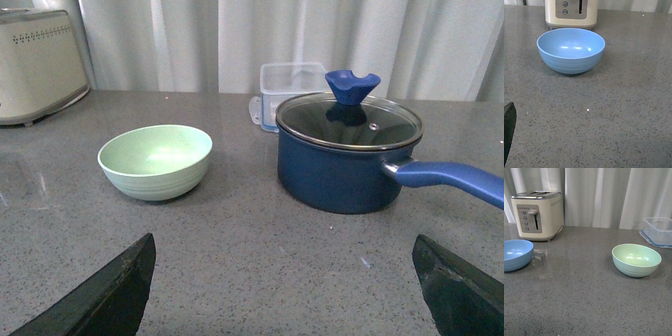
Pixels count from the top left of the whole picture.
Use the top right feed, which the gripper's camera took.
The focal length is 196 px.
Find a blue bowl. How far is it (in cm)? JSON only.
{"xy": [571, 50], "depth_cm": 45.3}
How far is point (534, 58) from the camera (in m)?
0.445
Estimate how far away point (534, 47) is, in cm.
48.7
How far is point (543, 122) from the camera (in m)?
0.289
